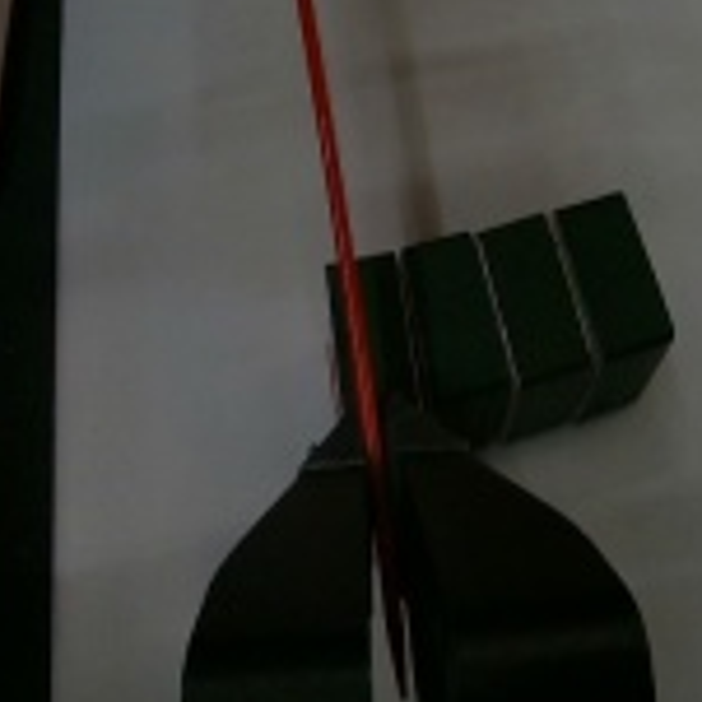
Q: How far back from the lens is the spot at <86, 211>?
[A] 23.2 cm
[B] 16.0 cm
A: [A] 23.2 cm
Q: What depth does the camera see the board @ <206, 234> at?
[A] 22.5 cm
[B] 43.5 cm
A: [A] 22.5 cm
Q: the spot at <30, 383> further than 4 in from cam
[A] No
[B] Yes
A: [B] Yes
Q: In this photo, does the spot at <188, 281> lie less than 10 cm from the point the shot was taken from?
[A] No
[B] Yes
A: [A] No
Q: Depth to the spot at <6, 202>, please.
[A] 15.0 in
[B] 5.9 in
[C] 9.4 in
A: [C] 9.4 in
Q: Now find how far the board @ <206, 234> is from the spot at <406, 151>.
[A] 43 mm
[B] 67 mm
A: [B] 67 mm
